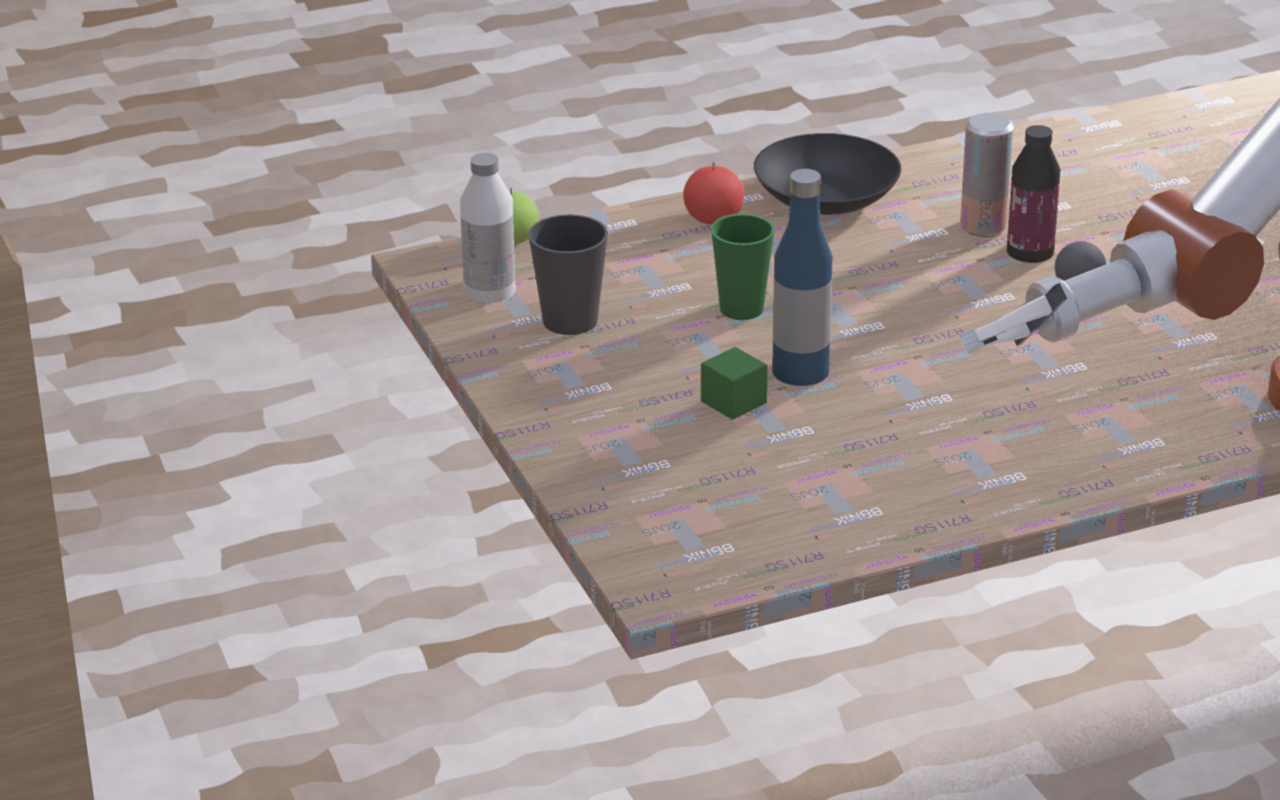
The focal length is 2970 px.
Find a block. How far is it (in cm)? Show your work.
Location: (734, 383)
Edges: (734, 347), (734, 418)
Apparent span = 418 - 347 = 71 px
Actual span ≈ 7.6 cm
Distance from the camera = focal length * actual span / apparent span = 2970 * 7.6 / 71 = 317.9 cm
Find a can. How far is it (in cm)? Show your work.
Location: (986, 174)
Edges: (983, 236), (990, 113)
Apparent span = sqrt((990 - 983)^2 + (236 - 113)^2) = 123 px
Actual span ≈ 14.1 cm
Distance from the camera = focal length * actual span / apparent span = 2970 * 14.1 / 123 = 340.5 cm
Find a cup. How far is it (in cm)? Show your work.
Location: (742, 263)
Edges: (743, 214), (743, 319)
Apparent span = 319 - 214 = 105 px
Actual span ≈ 11.3 cm
Distance from the camera = focal length * actual span / apparent span = 2970 * 11.3 / 105 = 319.6 cm
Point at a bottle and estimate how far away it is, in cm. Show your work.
Location: (487, 233)
Edges: (484, 153), (489, 302)
Apparent span = sqrt((489 - 484)^2 + (302 - 153)^2) = 149 px
Actual span ≈ 16.9 cm
Distance from the camera = focal length * actual span / apparent span = 2970 * 16.9 / 149 = 336.9 cm
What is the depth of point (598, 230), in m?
3.168
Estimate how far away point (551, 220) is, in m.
3.176
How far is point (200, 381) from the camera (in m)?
4.789
